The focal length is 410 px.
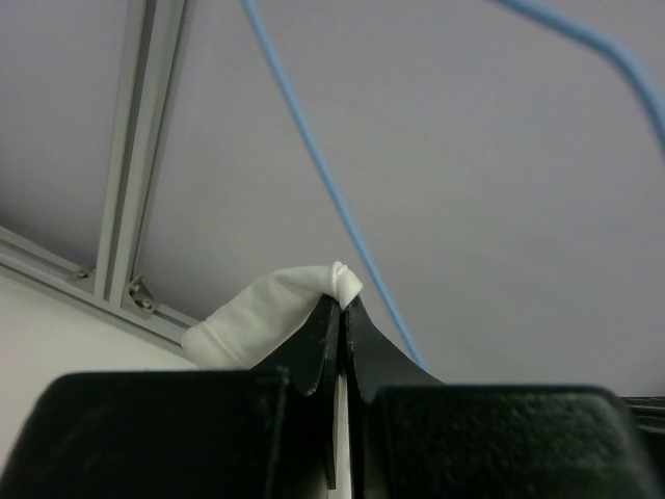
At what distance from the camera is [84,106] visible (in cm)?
49.8

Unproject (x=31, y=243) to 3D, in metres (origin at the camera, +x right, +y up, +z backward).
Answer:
(-0.429, 0.009, -0.562)

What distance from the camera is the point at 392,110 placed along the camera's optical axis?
39.1cm

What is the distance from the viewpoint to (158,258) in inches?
23.25

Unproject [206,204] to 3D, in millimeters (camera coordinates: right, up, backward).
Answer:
(-171, 60, -528)

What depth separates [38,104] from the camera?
51.2 cm

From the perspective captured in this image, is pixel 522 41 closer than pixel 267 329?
No

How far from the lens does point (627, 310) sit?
459 millimetres

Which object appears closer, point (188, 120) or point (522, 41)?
point (522, 41)

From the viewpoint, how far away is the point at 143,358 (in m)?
0.547

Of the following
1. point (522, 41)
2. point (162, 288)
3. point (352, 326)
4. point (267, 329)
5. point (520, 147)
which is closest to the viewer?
point (352, 326)

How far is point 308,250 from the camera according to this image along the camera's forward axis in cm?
52.4

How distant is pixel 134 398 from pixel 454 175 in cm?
41.6

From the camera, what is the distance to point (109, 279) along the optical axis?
1.703ft

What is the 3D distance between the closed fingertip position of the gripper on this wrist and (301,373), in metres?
0.073

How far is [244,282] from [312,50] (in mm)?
325

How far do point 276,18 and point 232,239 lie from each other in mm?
277

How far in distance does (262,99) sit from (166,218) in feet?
0.743

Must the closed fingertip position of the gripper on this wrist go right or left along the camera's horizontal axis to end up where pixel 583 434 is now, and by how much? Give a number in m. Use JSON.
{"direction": "right", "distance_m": 0.018}

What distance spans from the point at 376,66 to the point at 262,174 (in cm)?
18.7

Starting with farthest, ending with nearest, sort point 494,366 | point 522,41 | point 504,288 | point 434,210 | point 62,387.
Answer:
point 494,366 → point 504,288 → point 434,210 → point 522,41 → point 62,387

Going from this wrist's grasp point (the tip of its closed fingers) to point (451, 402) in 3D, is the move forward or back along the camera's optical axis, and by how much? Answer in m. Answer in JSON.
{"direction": "back", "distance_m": 0.117}

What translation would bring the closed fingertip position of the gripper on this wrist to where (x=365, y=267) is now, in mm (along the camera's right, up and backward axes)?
(34, -3, -364)

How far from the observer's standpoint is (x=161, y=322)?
557mm

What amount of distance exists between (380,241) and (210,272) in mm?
257

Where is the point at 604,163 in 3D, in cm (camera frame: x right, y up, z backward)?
(25.1, 8.1, -37.8)
